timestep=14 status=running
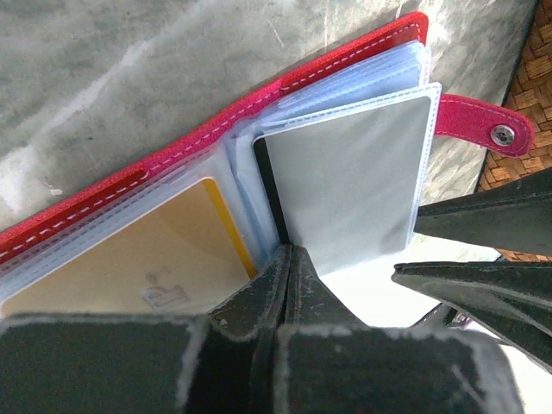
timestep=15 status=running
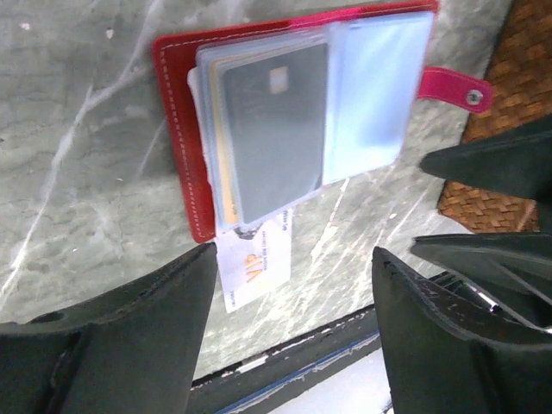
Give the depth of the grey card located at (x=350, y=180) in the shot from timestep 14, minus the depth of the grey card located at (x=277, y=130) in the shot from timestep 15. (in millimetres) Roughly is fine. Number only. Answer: -53
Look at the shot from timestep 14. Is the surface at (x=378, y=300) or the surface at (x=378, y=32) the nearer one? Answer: surface at (x=378, y=32)
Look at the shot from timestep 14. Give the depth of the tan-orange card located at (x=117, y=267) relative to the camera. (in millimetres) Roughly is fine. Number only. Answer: 95
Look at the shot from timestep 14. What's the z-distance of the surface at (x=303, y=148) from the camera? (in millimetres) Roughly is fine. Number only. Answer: 110
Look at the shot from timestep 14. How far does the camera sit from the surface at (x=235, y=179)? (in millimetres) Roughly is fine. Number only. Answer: 109
